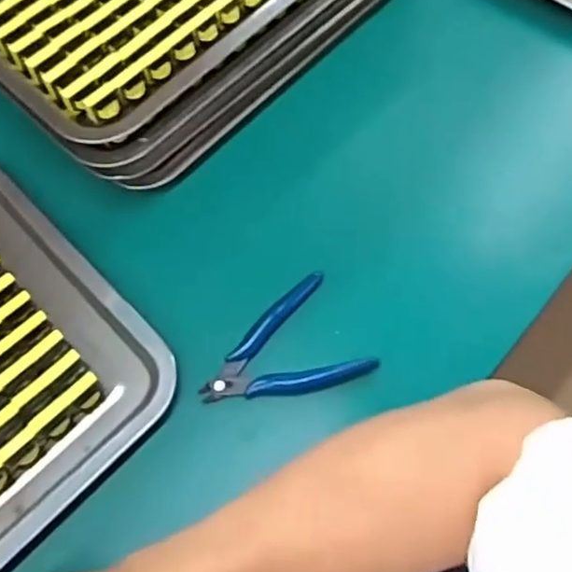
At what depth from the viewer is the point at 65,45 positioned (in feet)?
1.41

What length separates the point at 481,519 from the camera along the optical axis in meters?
0.33

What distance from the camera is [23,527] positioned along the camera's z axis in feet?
1.31

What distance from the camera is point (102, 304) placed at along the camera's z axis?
1.475 ft

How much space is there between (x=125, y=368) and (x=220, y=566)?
0.486 feet

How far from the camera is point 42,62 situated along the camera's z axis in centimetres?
42.7

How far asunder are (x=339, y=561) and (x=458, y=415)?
103 mm

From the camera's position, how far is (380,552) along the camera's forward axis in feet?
1.15

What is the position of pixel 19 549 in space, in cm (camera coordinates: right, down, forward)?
(-16.2, 15.7, 39.1)

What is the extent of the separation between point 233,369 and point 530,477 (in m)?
0.20

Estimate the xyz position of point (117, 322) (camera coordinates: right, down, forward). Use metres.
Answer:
(-0.121, 0.024, 0.444)

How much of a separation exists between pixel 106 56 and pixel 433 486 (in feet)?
1.17

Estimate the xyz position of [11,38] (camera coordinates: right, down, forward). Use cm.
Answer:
(-20.4, -18.4, 43.6)

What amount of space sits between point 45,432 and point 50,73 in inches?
9.72

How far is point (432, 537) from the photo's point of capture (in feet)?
1.13

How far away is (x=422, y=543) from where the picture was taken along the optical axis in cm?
34.6

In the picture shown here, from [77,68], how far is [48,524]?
30.3 cm

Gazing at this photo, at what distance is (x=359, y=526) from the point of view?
0.35m
